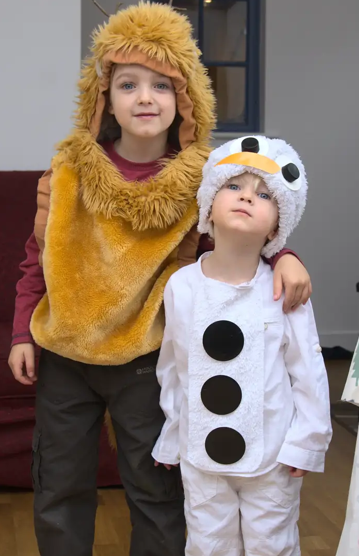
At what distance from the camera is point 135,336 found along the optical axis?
1.65 meters

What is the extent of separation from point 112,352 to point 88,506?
13.9 inches

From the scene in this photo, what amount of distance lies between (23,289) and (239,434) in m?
0.50

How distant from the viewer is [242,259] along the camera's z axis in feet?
5.24

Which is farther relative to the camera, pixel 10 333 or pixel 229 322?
pixel 10 333

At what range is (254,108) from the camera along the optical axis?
4.64 metres

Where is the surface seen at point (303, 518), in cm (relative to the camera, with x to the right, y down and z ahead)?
(33, 63, 242)

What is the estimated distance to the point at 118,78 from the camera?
1.64 metres

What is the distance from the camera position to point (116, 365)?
1.69m

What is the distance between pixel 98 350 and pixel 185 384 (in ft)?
0.55

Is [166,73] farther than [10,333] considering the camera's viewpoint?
No

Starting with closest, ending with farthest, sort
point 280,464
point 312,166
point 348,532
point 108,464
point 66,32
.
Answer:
point 348,532 → point 280,464 → point 108,464 → point 66,32 → point 312,166

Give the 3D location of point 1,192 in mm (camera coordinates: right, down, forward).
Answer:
(-573, -274, 3006)

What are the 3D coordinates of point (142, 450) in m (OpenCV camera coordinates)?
(-0.07, 0.32, 1.71)

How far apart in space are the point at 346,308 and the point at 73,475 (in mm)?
3129

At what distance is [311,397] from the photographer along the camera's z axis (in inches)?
62.3

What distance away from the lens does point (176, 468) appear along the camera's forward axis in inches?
68.3

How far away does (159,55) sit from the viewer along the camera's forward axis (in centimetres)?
160

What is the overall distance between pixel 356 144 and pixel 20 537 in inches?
117

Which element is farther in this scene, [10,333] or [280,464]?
[10,333]

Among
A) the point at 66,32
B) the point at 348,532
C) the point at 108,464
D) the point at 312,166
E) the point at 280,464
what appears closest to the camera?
the point at 348,532

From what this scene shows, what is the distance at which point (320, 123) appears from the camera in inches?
180

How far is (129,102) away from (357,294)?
130 inches
